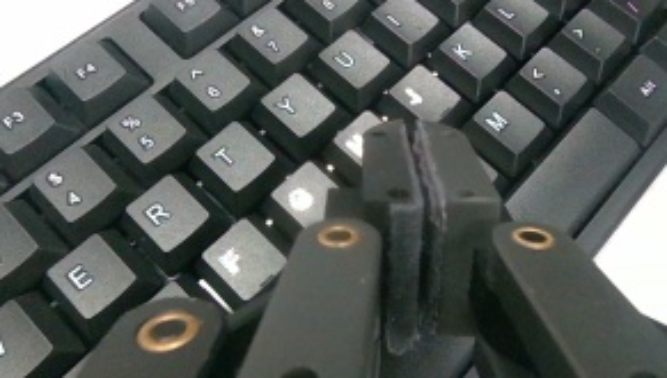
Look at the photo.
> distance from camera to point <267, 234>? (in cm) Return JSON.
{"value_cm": 10.6}
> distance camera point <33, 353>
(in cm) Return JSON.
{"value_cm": 9.6}
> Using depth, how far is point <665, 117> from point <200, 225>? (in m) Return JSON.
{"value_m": 0.116}
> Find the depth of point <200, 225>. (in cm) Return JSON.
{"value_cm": 10.6}
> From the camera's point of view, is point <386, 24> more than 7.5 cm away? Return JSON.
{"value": true}
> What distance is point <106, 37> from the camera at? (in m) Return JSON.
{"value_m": 0.130}
